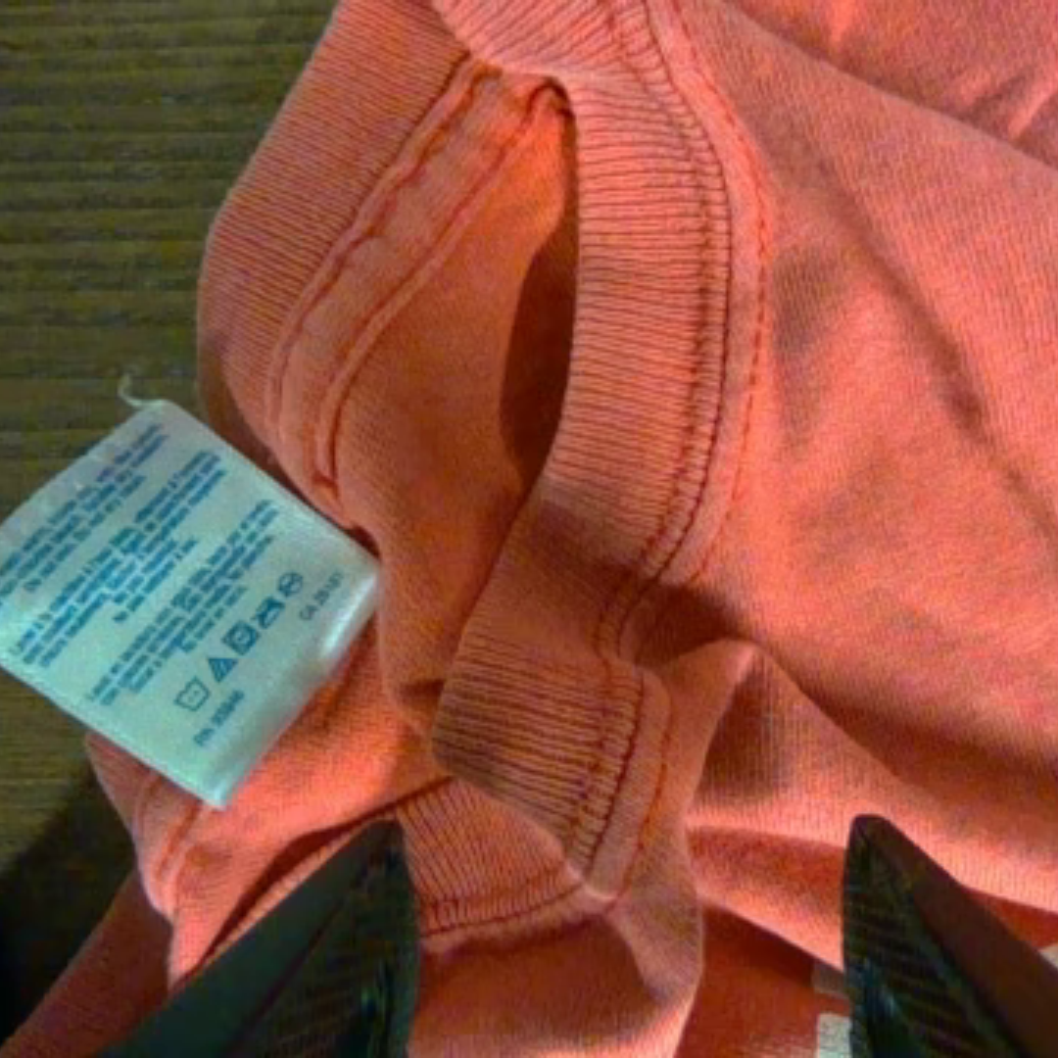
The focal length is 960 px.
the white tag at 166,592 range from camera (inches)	4.0
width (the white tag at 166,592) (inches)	1.5
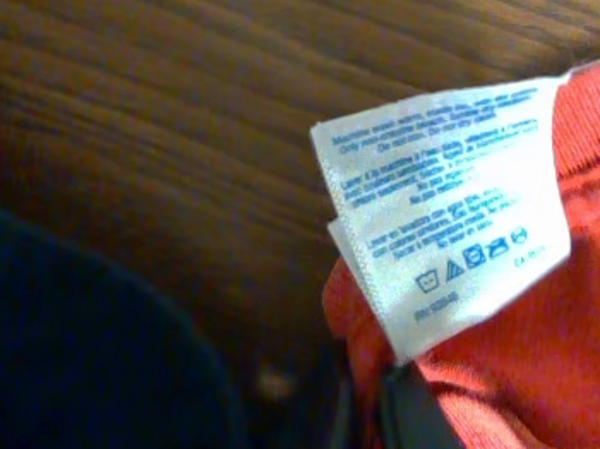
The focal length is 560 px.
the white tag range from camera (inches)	3.6
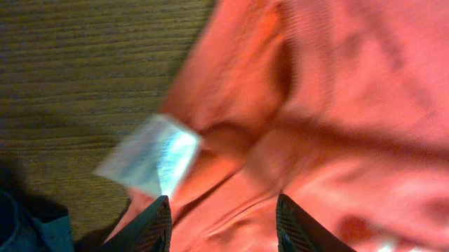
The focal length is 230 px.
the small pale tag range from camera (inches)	5.0
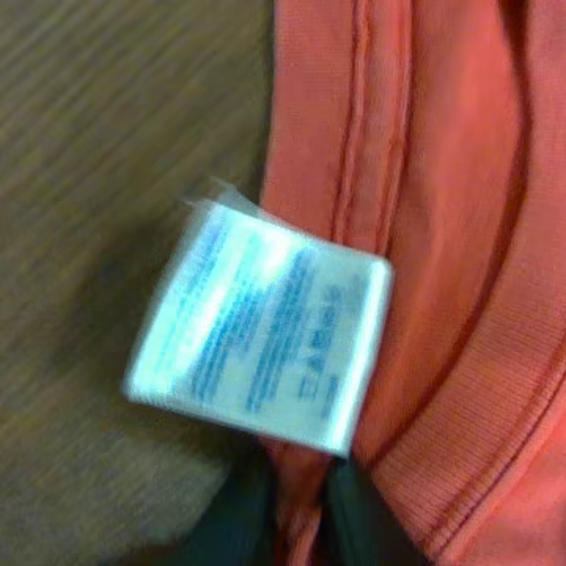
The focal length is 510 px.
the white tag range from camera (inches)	3.1
